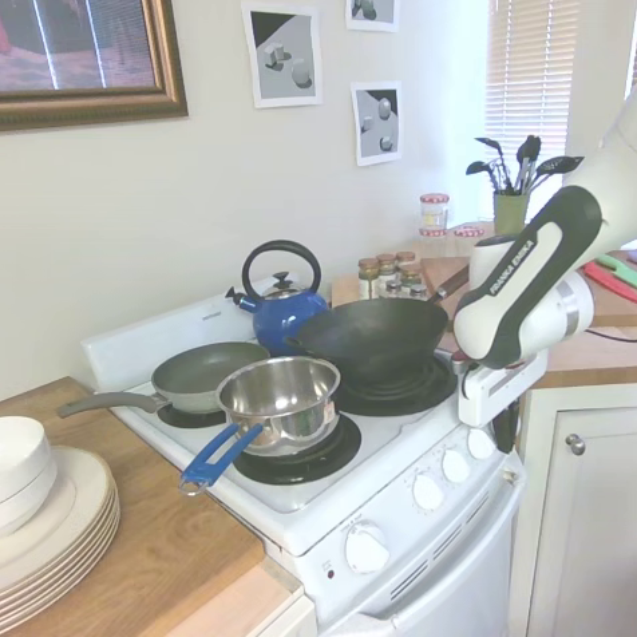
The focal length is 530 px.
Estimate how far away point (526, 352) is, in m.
0.618
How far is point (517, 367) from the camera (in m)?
0.759
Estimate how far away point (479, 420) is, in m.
0.739
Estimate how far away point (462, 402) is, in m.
0.743
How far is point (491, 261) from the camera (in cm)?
69.7
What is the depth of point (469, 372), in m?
0.727
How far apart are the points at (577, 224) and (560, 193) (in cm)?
3.8
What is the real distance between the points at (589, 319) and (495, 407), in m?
0.192
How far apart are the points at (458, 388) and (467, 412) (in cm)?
3.6
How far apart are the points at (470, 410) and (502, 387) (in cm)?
6.9
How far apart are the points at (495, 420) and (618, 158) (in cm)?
46.3
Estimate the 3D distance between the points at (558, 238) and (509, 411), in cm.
37.7
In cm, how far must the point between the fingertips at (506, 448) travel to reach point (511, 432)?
3.7
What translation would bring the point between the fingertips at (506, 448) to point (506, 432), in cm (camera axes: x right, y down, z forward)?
-1.1, -3.3, -3.2
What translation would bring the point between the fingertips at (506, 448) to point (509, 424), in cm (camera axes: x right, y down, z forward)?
-0.6, -4.5, -3.1
